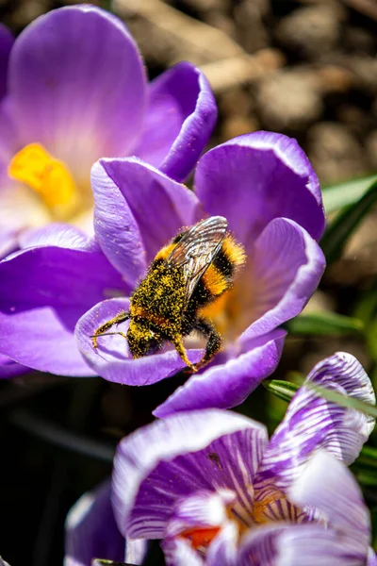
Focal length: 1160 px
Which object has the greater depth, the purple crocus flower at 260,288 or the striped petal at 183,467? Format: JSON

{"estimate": "purple crocus flower"}

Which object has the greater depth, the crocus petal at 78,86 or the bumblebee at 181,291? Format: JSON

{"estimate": "crocus petal"}

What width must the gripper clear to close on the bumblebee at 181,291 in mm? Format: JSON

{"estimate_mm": 13}

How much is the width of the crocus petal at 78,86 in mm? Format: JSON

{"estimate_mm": 22}

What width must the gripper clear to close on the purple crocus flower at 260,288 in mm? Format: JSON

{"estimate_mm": 43}

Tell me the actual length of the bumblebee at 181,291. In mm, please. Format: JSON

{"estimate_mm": 22}

